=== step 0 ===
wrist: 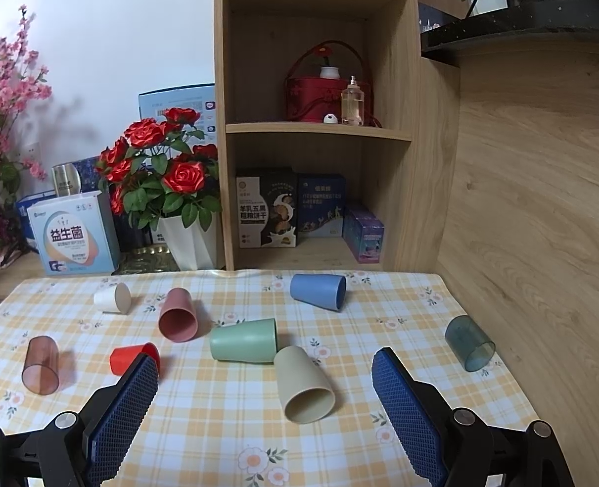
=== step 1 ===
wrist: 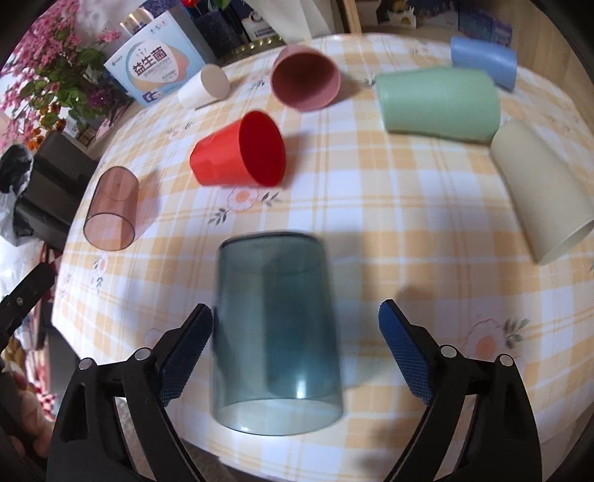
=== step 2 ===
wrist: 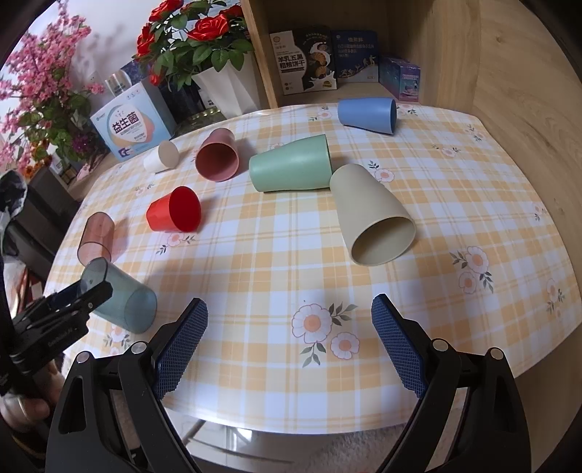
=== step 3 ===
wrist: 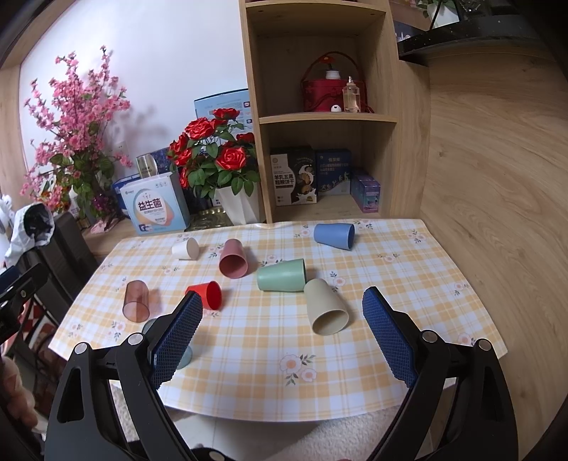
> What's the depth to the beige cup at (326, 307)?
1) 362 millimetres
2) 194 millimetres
1
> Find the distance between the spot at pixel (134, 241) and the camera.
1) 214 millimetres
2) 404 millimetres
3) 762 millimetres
3
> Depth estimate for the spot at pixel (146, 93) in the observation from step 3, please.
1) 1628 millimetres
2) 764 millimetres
2
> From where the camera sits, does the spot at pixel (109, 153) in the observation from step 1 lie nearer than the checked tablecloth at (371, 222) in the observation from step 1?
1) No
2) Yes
1
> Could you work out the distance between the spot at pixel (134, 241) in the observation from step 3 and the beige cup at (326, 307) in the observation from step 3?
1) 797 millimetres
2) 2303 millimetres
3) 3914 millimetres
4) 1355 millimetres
1
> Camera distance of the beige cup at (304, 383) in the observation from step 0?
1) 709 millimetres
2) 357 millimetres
2
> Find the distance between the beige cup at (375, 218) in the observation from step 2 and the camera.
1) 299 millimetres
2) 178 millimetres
2
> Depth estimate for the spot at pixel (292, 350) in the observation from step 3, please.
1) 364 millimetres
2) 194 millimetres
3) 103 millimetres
1
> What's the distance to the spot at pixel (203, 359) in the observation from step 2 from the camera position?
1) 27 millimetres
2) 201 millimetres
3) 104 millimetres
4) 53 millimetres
2
